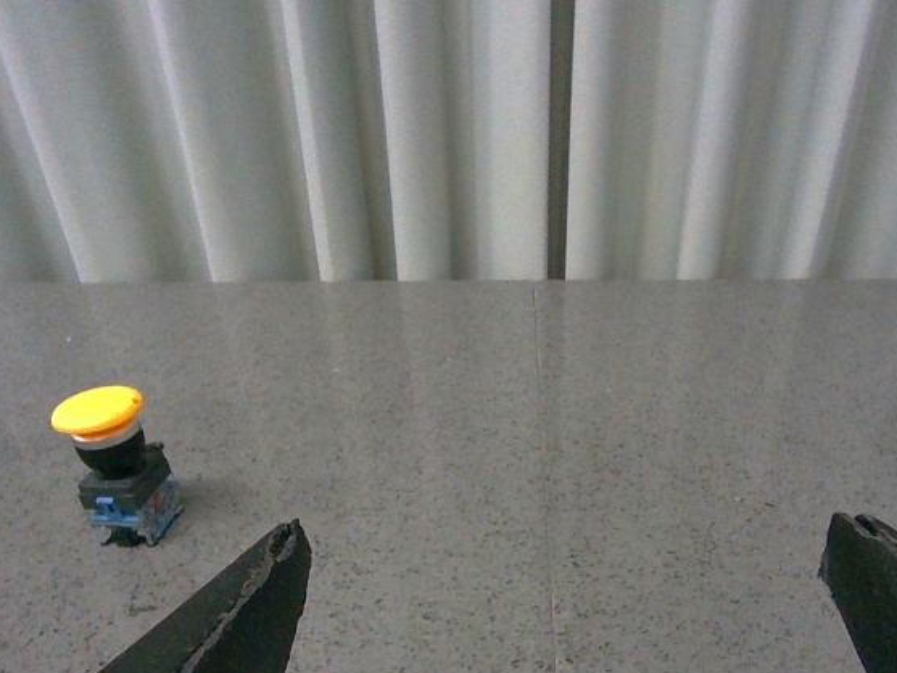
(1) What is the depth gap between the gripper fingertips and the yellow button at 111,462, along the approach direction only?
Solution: Roughly 0.167 metres.
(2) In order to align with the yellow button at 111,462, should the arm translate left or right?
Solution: Left.
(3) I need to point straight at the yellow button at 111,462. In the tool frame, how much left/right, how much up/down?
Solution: Left: 0.190 metres, then down: 0.109 metres.
